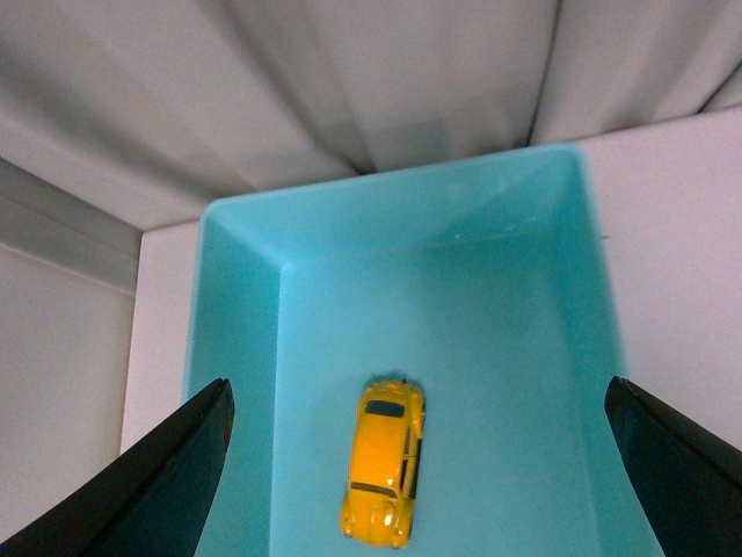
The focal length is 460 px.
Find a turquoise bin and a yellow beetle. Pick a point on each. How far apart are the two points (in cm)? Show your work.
Turquoise bin: pixel (455, 277), depth ~ 35.4 cm
Yellow beetle: pixel (377, 507), depth ~ 28.8 cm
Gap in the image plane ~ 15.7 cm
Depth gap = 35.4 - 28.8 = 6.6 cm
Total distance = sqrt(gap in the image plane**2 + depth gap**2) = sqrt(15.7**2 + 6.6**2) = 17.0 cm
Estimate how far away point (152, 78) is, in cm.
24.7
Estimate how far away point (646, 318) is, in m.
0.315
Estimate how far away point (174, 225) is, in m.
0.443
